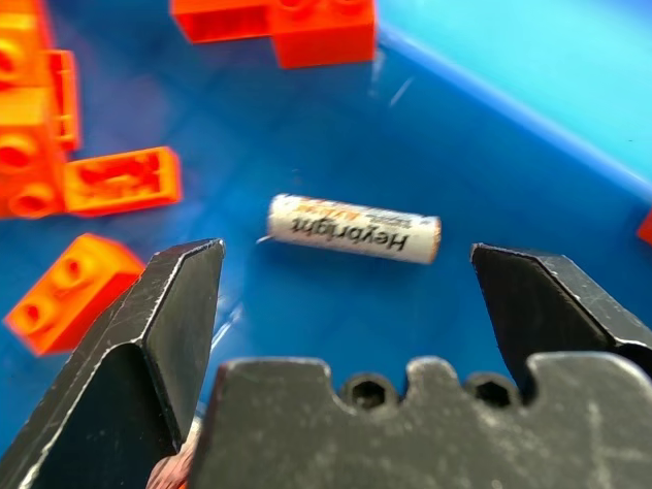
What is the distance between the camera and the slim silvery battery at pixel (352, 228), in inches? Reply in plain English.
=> The picture puts the slim silvery battery at pixel (352, 228) at a depth of 4.5 in.
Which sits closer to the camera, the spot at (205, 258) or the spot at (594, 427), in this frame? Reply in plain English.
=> Comparing how far the spot at (205, 258) and the spot at (594, 427) are from the camera, the nearer is the spot at (594, 427).
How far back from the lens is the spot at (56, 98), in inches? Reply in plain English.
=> The distance from the camera to the spot at (56, 98) is 4.9 in.
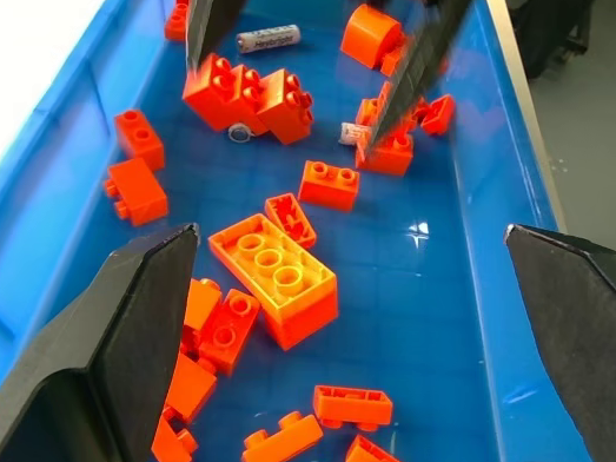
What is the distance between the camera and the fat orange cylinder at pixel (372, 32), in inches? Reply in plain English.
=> The picture puts the fat orange cylinder at pixel (372, 32) at a depth of 13.1 in.
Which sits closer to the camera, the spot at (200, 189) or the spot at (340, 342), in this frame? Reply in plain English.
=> Comparing how far the spot at (200, 189) and the spot at (340, 342) are from the camera, the nearer is the spot at (340, 342).
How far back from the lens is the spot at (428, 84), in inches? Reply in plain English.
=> The distance from the camera to the spot at (428, 84) is 6.4 in.
